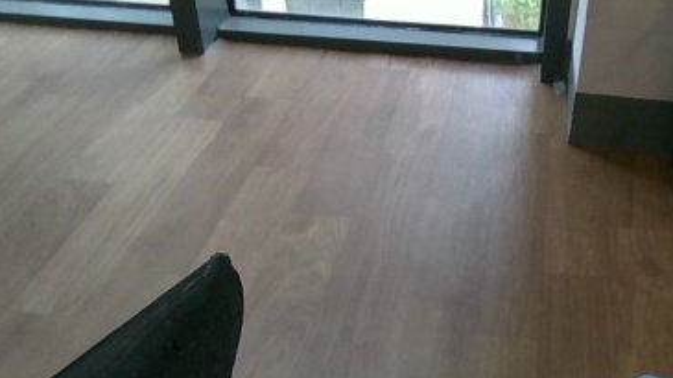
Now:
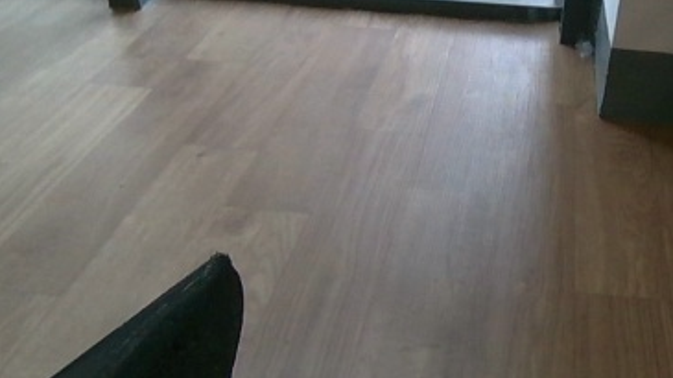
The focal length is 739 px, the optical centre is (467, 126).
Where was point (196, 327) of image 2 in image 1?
on the gripper
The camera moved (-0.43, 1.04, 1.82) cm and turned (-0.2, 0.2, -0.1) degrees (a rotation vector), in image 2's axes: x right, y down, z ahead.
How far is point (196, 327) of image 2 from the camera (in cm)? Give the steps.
Match in image 1: it moves with the camera, so can't triangulate
Depth by eye ~ 8.5 cm
